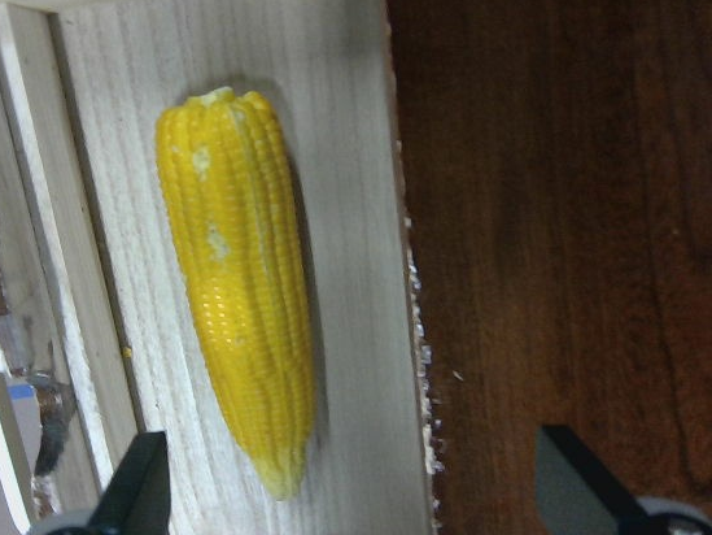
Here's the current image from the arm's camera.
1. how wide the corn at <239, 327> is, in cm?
About 4.8 cm
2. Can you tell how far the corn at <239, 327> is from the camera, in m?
About 0.235 m
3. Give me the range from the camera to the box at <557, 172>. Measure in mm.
About 186 mm
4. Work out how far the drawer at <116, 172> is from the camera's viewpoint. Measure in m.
About 0.265 m
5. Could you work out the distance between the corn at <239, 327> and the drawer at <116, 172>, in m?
About 0.090 m
